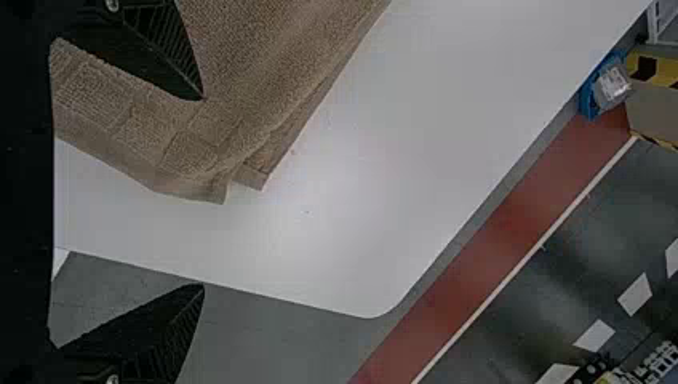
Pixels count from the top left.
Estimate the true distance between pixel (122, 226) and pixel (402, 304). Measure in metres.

2.05

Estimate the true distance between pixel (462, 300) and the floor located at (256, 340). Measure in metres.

1.56

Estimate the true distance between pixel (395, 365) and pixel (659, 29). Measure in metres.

2.57

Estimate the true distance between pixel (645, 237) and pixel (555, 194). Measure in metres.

2.85

